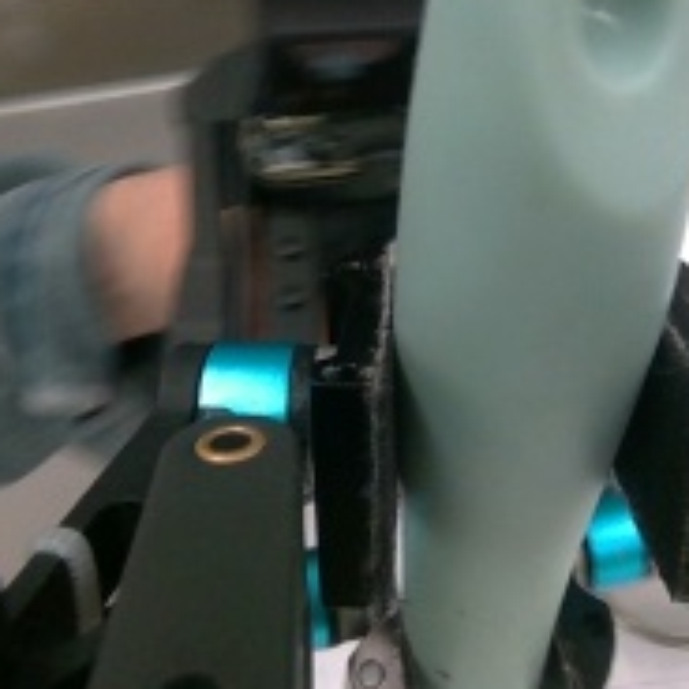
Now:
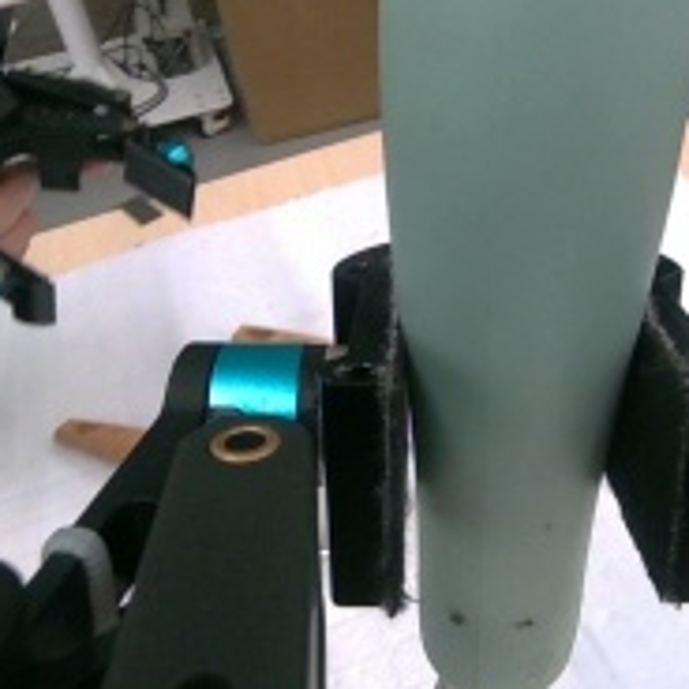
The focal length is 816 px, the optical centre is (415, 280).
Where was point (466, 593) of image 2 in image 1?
moved
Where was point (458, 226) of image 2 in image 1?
moved
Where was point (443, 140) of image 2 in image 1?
moved
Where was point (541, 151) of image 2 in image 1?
moved
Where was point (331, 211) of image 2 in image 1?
hidden
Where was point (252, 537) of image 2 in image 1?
on the gripper
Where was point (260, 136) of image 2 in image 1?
hidden
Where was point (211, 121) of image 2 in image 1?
hidden
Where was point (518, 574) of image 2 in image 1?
moved
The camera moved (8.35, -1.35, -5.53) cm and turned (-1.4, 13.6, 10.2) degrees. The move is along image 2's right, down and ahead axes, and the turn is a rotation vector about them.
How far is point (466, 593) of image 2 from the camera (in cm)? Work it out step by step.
Same point in image 1: it moved, so can't triangulate
Depth: about 10.5 cm
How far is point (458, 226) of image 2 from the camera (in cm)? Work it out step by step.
Same point in image 1: it moved, so can't triangulate
Depth: about 7.5 cm
